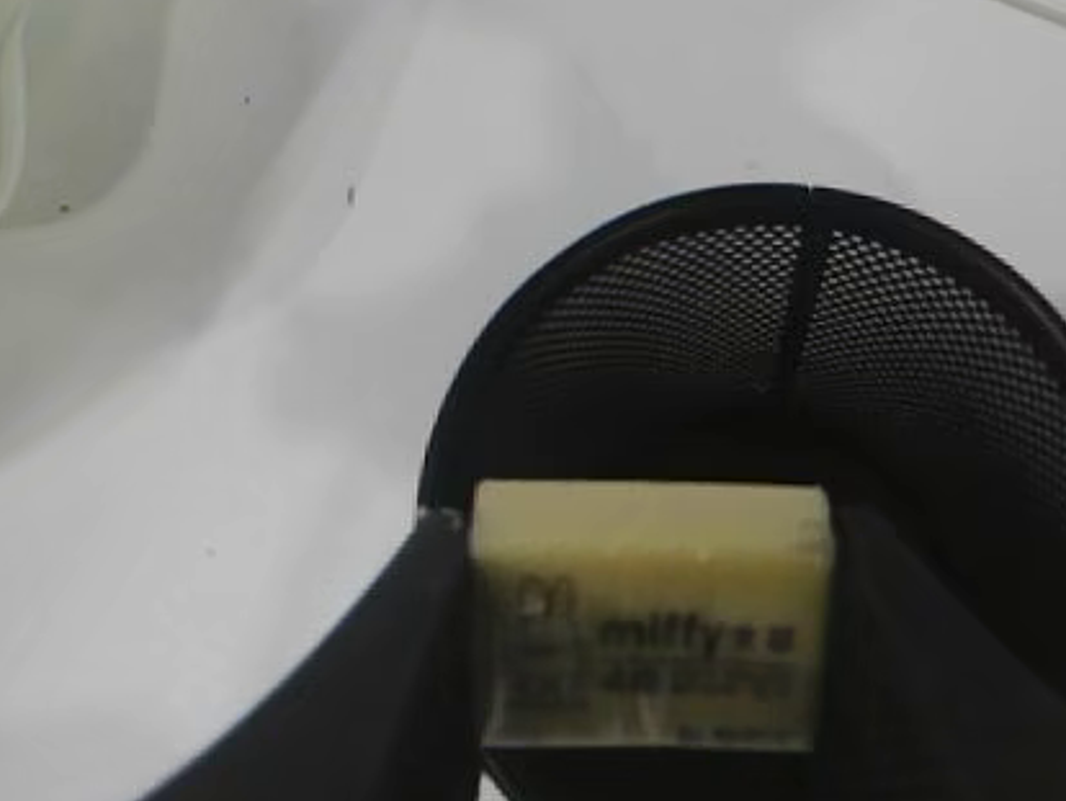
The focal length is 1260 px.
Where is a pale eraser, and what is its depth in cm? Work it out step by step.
Position in the image: (655, 611)
Endpoints: (476, 613), (824, 619)
Size in the image = sqrt((824 - 476)**2 + (619 - 613)**2) = 348 px
True size ~ 2.9 cm
Distance = focal length * true size / size in the image = 1260 * 2.9 / 348 = 10.5 cm
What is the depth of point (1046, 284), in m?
0.260
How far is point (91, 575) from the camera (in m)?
0.248
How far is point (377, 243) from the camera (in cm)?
27.1
